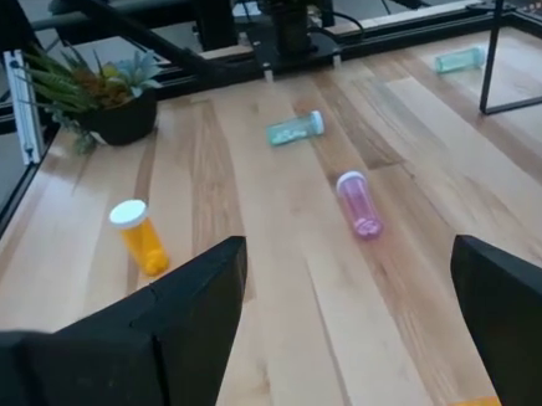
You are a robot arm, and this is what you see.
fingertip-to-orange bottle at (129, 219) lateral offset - Left: 0.143 meters
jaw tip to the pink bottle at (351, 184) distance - 0.252 meters
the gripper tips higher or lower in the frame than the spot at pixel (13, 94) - Lower
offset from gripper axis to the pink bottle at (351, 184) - Right: 0.022 meters, then down: 0.070 meters
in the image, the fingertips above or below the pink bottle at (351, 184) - Below
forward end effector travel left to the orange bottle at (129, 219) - 0.167 meters
